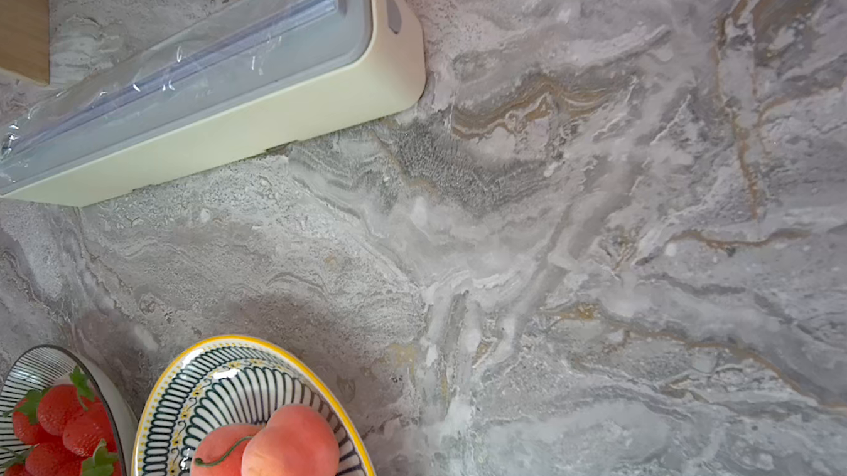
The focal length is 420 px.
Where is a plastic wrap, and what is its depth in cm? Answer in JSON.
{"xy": [294, 30], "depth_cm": 19.8}
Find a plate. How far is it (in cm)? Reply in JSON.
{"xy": [227, 383], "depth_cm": 28.8}
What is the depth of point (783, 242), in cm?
16.9
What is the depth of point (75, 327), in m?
0.39
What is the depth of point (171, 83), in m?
0.23
